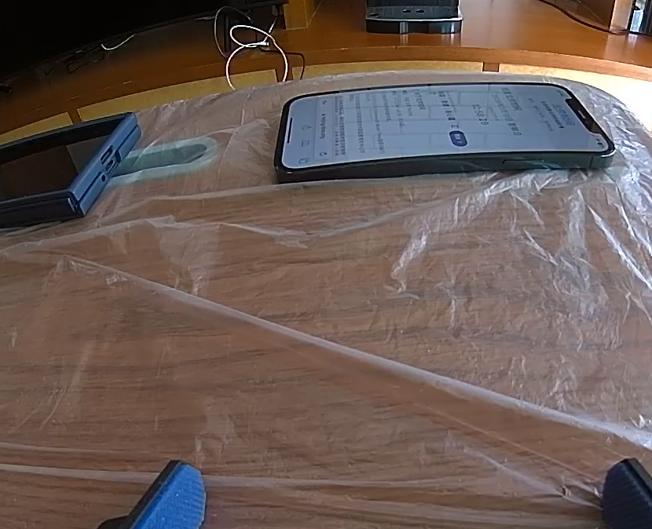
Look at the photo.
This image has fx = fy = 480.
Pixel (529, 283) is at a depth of 6 in.
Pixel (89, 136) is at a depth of 9 in.
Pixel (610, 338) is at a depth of 5 in.
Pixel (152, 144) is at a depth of 9 in.
